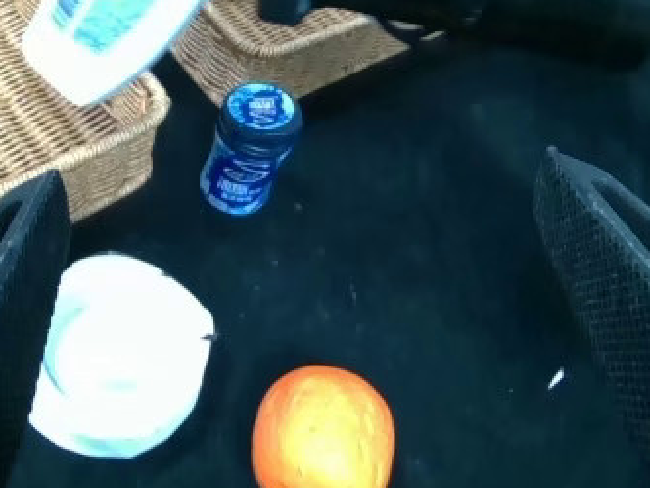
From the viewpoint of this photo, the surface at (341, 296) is 42.5 cm away.
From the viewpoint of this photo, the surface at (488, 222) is 50.7 cm away.
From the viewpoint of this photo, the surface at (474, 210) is 50.9 cm away.
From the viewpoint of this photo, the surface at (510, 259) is 49.5 cm away.
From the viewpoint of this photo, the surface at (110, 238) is 38.6 cm away.
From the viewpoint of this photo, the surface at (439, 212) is 49.5 cm away.
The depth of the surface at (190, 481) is 33.0 cm.
